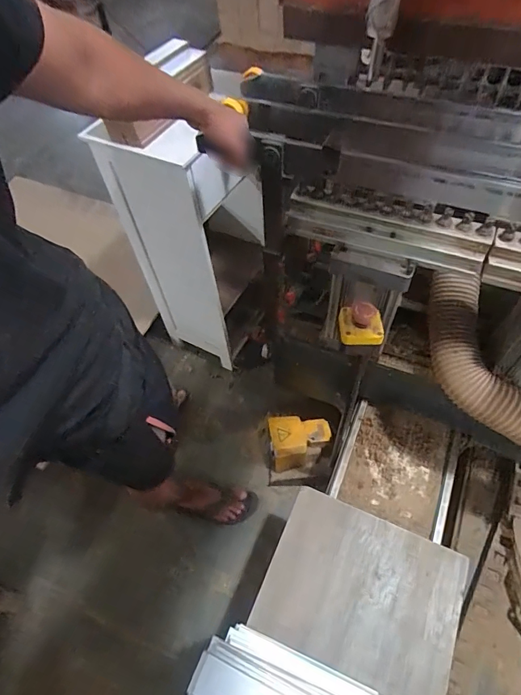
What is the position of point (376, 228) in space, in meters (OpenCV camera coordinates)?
(0.211, -0.216, 0.757)

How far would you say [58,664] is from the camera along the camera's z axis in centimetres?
109.8

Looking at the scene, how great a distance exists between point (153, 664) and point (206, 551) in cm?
29.9

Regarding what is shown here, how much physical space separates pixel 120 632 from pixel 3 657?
288 mm

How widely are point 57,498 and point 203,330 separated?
0.737 meters

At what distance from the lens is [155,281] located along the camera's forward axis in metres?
1.420

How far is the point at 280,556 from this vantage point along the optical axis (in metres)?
0.960

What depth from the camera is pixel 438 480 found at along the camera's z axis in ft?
3.458

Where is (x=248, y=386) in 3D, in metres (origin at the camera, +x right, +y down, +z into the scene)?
(-0.047, 0.151, 1.620)

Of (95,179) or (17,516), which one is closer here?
(17,516)

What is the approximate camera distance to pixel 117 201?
116.3 centimetres

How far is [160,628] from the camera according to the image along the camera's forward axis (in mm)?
1165

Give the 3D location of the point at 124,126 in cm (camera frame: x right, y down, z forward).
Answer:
(-30.3, -48.9, 92.5)

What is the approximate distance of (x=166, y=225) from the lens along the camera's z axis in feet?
3.731

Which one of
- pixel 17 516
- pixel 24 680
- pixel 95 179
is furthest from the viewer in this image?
pixel 95 179

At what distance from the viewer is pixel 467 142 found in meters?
0.653

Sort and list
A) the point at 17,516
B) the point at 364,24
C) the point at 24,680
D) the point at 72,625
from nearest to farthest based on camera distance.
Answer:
the point at 364,24 < the point at 24,680 < the point at 72,625 < the point at 17,516

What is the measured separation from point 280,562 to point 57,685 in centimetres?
68.3

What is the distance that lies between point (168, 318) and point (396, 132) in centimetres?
109.9

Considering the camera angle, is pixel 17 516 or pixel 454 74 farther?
pixel 17 516

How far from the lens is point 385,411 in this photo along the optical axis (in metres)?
1.158

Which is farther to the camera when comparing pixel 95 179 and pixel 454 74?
pixel 95 179

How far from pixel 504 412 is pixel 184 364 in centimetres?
116.5
